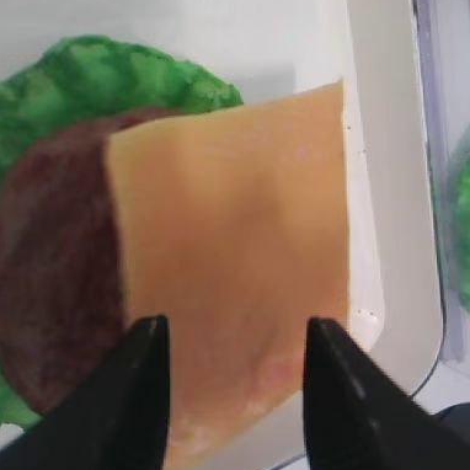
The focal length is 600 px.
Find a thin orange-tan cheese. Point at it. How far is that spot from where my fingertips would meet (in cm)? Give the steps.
Where the fingertips would meet: at (240, 341), depth ~ 12.1 cm
Thin orange-tan cheese: at (229, 196), depth ~ 14.5 cm
Ahead = object depth - fingertip depth = 14.5 - 12.1 = 2.4 cm
Right of the fingertips ~ -0.2 cm
Down from the fingertips ~ -3.0 cm
Distance = sqrt(ahead**2 + right**2 + down**2) = sqrt(2.4**2 + (-0.2)**2 + (-3.0)**2) = 3.8 cm
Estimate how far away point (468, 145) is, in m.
0.239
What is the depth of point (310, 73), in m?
0.217
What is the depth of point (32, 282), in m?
0.146
